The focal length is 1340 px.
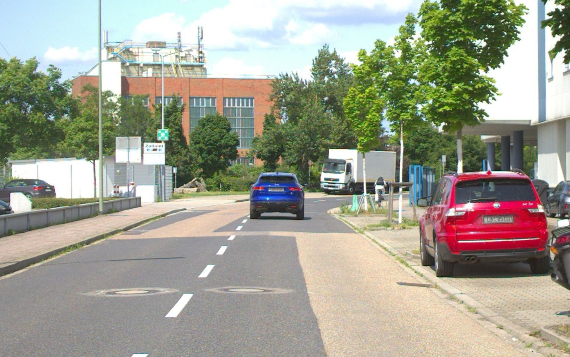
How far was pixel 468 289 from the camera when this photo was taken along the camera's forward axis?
780 inches

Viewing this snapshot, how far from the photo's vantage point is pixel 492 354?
12.3 m

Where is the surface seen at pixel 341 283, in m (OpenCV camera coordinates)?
(0.86, 1.59, 20.37)

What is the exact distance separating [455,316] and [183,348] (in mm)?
4986

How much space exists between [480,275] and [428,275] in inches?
38.2

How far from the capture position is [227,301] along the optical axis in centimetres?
1691

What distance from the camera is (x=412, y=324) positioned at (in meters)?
14.8

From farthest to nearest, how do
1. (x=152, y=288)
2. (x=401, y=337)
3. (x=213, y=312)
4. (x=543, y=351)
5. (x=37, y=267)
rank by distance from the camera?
(x=37, y=267) → (x=152, y=288) → (x=213, y=312) → (x=401, y=337) → (x=543, y=351)

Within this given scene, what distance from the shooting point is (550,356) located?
12160mm

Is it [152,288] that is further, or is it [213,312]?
[152,288]

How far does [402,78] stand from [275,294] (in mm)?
22200

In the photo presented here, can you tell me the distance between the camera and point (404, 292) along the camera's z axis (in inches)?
757

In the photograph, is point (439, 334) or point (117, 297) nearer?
point (439, 334)

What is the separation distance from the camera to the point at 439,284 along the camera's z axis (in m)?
21.1

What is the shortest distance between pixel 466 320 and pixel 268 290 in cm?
391

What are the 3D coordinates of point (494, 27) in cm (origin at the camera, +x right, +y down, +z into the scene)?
(403, -289, 2583)

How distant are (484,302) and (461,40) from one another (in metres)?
9.13

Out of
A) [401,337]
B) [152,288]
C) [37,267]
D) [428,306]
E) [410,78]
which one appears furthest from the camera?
[410,78]

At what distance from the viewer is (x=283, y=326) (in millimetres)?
14111

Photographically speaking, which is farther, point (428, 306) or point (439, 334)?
point (428, 306)

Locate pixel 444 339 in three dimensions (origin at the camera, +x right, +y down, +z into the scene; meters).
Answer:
(1.59, 1.59, 13.40)

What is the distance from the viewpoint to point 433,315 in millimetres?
15903

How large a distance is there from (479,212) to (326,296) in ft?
14.0
